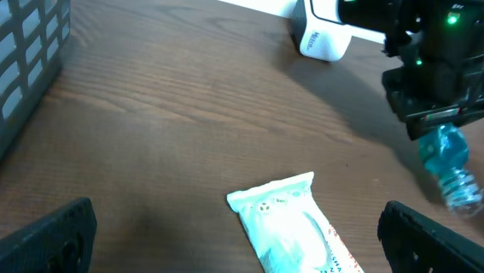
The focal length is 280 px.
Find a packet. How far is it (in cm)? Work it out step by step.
Position in the image: (298, 246)
Endpoints: (256, 252), (326, 217)
Size in the image = √((326 − 256)² + (252 − 217)²) = 78 px
Actual size ≈ 6.2 cm
Distance = focal length × actual size ÷ size in the image = 280 × 6.2 ÷ 78 = 22.3 cm
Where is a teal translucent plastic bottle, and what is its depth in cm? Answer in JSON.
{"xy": [444, 152], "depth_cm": 28.4}
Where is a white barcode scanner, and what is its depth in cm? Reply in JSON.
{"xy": [323, 36], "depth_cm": 46.5}
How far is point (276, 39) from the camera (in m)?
0.504
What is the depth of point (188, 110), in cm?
31.5
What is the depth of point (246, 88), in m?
0.376
